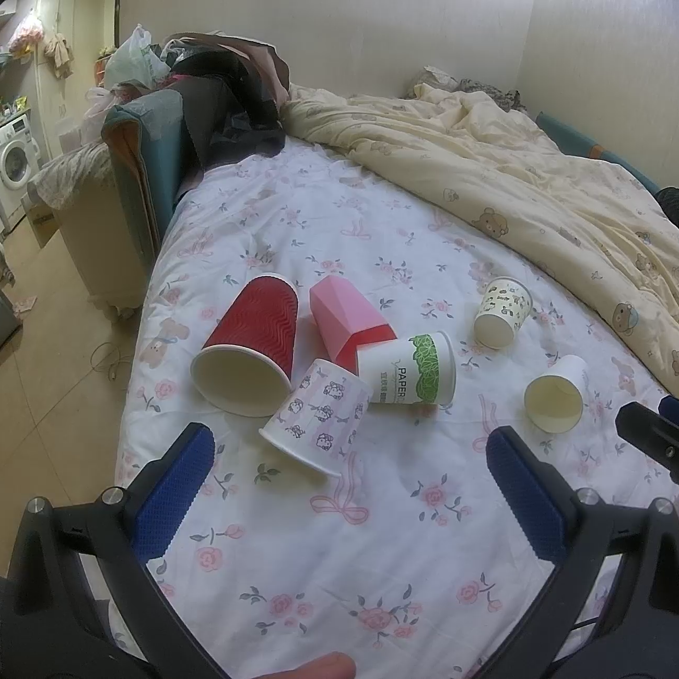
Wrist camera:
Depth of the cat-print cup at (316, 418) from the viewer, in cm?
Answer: 21.4 cm.
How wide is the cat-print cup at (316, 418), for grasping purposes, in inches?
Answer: Approximately 2.2 in.
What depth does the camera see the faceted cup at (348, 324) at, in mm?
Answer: Approximately 288 mm.
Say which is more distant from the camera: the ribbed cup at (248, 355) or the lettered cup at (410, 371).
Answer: I'd go with the lettered cup.
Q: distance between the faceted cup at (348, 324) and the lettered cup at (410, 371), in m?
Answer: roughly 0.069 m
